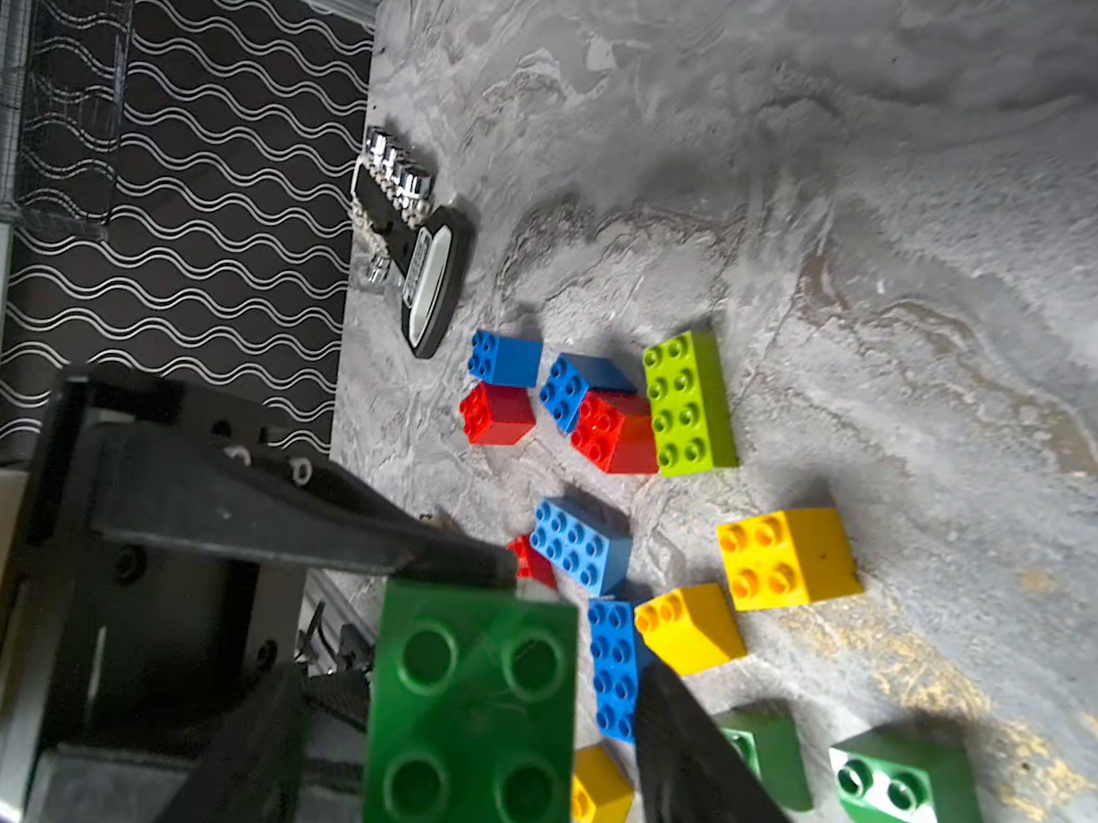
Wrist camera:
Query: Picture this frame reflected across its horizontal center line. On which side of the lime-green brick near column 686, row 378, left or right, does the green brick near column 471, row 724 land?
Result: Left.
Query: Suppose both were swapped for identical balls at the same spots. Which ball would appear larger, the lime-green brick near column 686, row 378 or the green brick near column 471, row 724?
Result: The green brick.
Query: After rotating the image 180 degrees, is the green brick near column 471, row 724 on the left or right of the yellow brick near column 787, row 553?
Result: Right.
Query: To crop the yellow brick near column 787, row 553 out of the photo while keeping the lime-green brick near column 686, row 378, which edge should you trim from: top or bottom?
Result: Bottom.
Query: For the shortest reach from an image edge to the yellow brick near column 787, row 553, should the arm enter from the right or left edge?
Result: Right.
